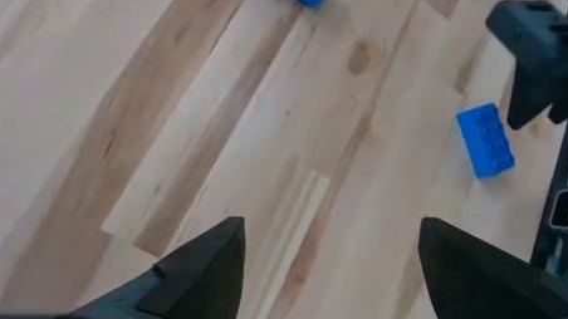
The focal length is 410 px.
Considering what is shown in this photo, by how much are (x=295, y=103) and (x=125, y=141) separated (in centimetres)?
13.1

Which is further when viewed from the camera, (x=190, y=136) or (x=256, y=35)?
(x=256, y=35)

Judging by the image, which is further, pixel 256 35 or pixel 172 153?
pixel 256 35

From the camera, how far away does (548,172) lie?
415 millimetres

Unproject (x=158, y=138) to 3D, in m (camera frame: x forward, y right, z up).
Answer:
(0.290, -0.087, 0.014)

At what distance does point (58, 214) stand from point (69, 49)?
110mm

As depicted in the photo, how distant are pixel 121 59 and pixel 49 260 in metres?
0.140

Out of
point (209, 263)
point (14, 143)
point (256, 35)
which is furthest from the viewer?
point (256, 35)

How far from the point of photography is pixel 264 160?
1.028 ft

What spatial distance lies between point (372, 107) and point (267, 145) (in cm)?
10.4

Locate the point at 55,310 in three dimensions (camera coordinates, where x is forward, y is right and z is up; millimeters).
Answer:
(253, -140, -93)

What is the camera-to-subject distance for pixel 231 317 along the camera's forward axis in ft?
0.303

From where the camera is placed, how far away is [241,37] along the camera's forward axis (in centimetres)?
32.4

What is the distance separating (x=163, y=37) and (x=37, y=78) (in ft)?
0.287

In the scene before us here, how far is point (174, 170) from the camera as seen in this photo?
290 mm

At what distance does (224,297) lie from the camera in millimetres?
84

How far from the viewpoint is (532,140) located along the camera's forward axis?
414 mm

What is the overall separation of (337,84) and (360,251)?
0.141 metres

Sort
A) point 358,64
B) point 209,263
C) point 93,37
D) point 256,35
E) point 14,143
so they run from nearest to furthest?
point 209,263 → point 14,143 → point 93,37 → point 256,35 → point 358,64

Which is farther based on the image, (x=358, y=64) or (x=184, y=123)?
(x=358, y=64)

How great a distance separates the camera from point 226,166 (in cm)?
30.3

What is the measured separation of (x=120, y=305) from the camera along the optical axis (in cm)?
6.1

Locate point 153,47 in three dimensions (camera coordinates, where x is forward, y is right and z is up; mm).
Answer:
(299, -94, 81)
